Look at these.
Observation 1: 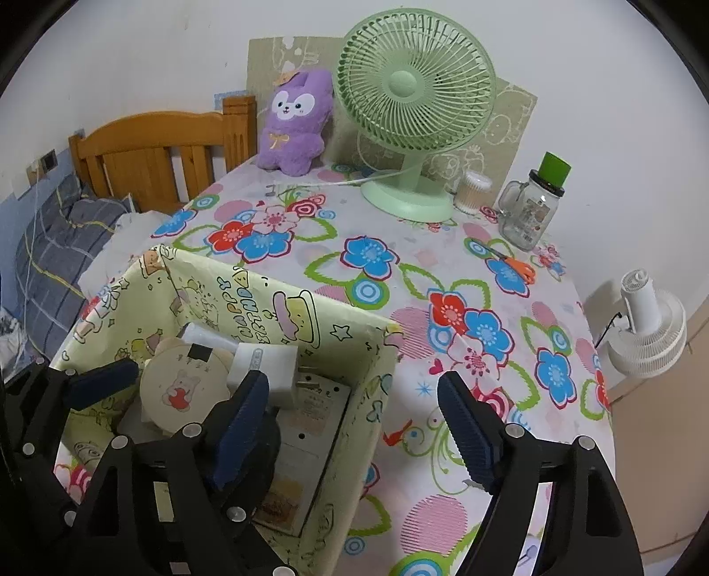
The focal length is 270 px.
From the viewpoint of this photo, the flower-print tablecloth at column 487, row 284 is thirty-five centimetres away.
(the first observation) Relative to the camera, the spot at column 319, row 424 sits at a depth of eighteen centimetres.
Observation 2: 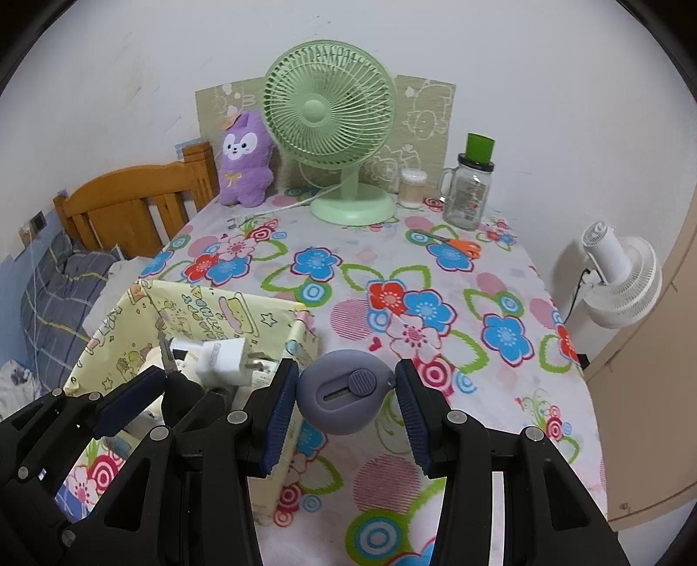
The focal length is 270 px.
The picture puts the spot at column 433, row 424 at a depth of seven centimetres.
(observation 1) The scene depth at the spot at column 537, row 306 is thirty-four centimetres.
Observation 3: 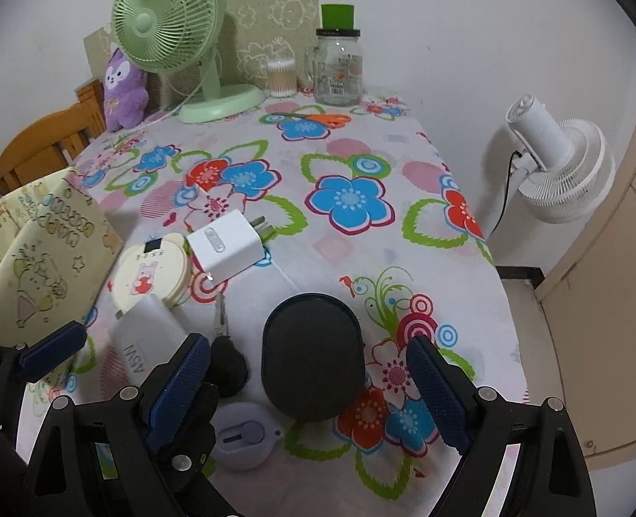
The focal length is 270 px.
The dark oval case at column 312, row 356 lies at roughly fourteen centimetres from the camera.
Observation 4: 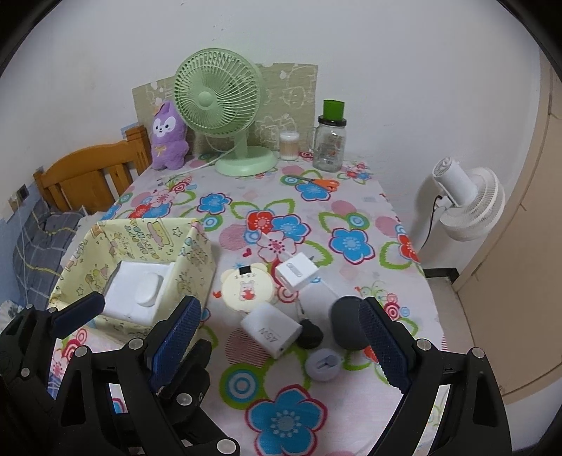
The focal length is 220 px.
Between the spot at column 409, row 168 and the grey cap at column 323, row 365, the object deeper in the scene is the spot at column 409, row 168.
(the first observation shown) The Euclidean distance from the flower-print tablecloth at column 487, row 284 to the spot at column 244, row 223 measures thirty-five centimetres.
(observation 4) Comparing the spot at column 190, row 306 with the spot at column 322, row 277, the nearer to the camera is the spot at column 190, row 306.
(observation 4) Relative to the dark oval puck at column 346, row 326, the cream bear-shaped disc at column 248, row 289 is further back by five centimetres.
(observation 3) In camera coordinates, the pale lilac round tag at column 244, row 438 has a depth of eleven centimetres.
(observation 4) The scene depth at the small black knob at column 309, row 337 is twenty-four centimetres.
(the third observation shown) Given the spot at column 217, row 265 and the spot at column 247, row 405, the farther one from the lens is the spot at column 217, row 265.
